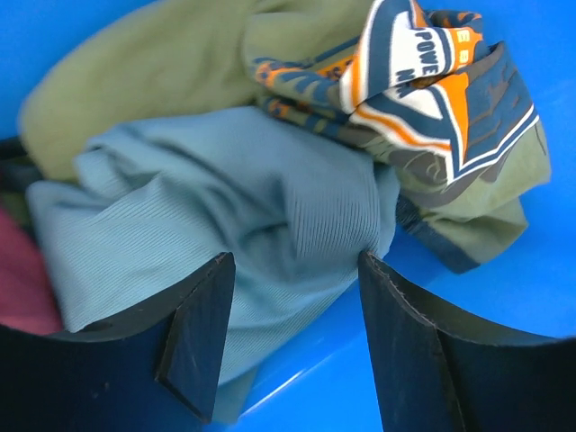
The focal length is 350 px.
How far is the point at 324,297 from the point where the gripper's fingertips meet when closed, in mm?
45

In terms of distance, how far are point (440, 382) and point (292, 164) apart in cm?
9.5

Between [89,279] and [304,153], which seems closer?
[304,153]

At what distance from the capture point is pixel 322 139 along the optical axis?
14.4 cm

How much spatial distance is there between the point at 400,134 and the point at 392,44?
1.14 inches

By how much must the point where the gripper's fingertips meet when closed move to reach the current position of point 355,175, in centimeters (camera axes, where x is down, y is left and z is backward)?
(-3.5, -2.3, 1.2)

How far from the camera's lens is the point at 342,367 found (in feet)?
0.70

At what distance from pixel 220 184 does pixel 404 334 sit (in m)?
0.10

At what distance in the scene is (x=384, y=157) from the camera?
0.451 feet

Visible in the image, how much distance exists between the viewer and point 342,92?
4.60 inches

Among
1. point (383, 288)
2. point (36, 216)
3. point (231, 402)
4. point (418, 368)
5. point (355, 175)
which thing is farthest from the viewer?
point (231, 402)

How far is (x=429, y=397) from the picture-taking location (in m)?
0.07

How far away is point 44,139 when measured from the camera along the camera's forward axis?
19.1cm

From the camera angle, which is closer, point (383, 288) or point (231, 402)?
point (383, 288)

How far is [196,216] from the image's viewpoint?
0.16m

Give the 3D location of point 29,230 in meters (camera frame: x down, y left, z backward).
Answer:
(0.008, 0.149, -0.196)

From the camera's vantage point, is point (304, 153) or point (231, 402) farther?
point (231, 402)

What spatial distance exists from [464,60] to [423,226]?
0.10 m

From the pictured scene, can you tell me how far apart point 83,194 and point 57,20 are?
0.289ft

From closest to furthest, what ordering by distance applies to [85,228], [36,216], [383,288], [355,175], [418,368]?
[418,368], [383,288], [355,175], [85,228], [36,216]

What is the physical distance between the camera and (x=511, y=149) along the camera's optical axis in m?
0.14

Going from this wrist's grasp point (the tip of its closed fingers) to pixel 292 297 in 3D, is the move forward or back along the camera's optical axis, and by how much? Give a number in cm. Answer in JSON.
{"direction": "forward", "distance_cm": 2.3}

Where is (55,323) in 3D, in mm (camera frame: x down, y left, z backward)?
(57, 127, -186)

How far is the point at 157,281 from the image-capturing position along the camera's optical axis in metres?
0.17

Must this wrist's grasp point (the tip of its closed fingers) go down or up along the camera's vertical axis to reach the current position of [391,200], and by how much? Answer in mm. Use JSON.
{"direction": "up", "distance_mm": 26}

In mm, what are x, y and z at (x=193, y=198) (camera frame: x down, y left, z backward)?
(-8, 44, -155)
